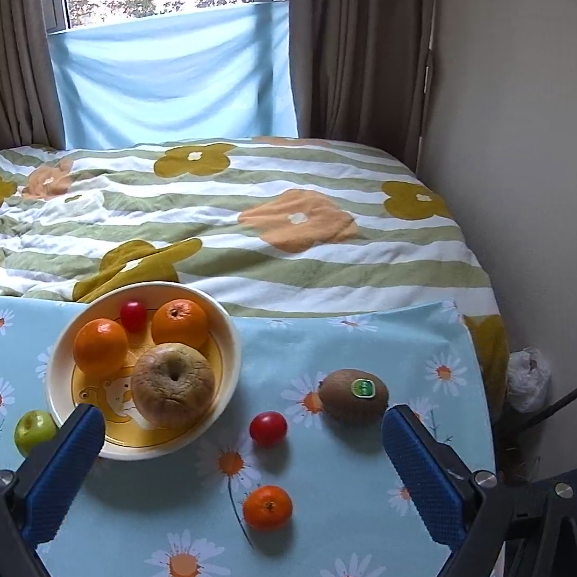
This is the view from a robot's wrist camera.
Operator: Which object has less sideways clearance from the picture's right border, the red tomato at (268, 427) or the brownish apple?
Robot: The red tomato
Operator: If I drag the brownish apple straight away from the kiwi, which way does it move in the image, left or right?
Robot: Left
